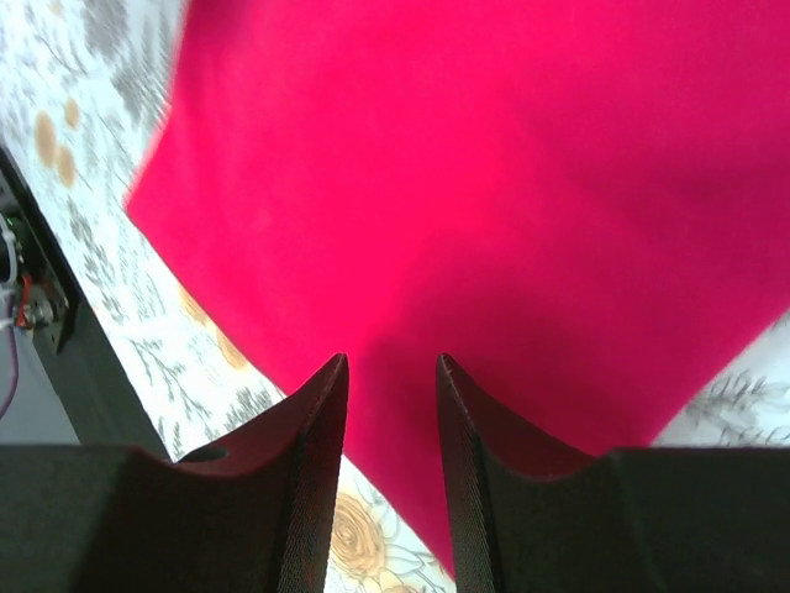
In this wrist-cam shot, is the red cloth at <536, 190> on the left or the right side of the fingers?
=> right
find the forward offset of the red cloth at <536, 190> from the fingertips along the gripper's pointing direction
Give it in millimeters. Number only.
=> 28
